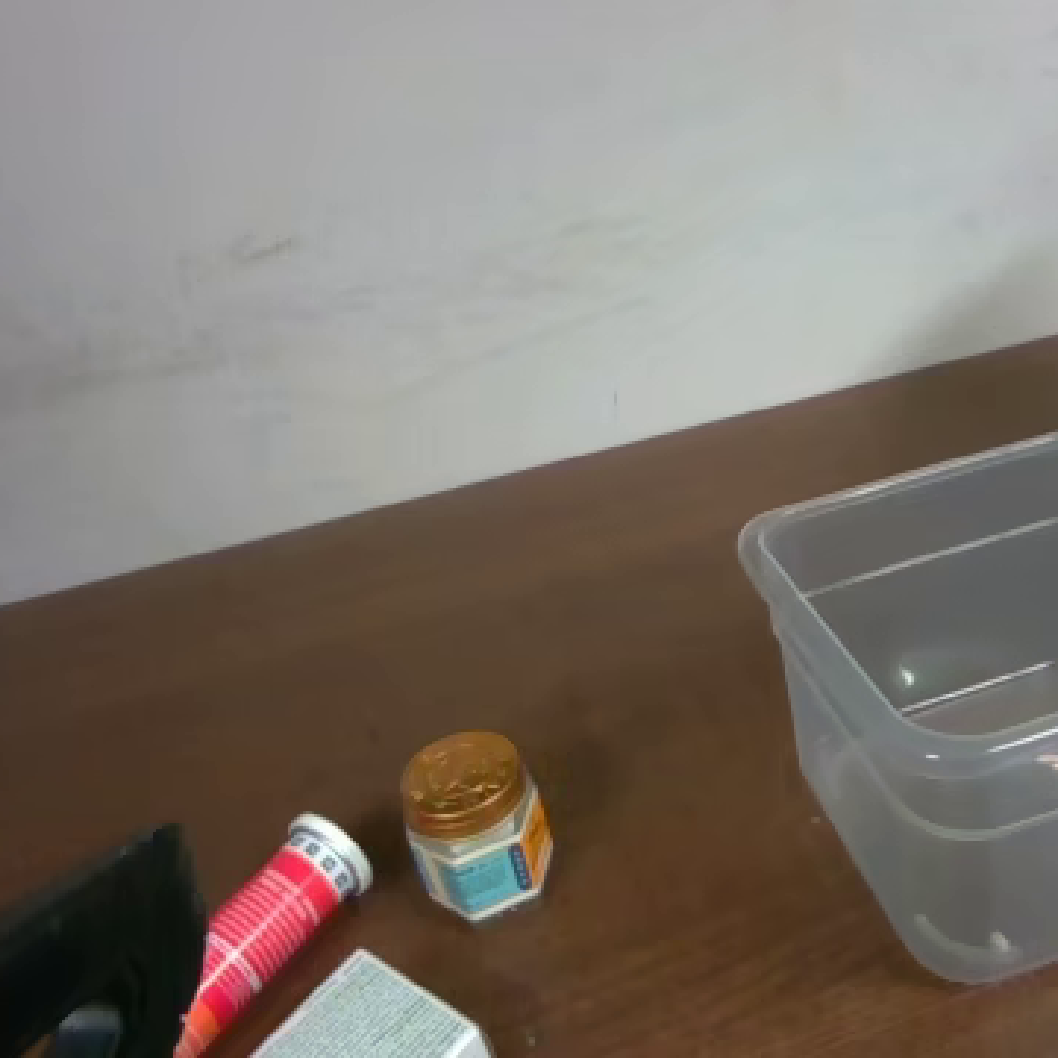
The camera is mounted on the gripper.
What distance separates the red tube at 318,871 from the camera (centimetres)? 30.8
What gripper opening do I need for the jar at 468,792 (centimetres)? 4.1
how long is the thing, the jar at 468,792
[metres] 0.060
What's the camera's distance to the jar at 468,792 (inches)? 11.6
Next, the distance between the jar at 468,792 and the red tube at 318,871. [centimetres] 6.1
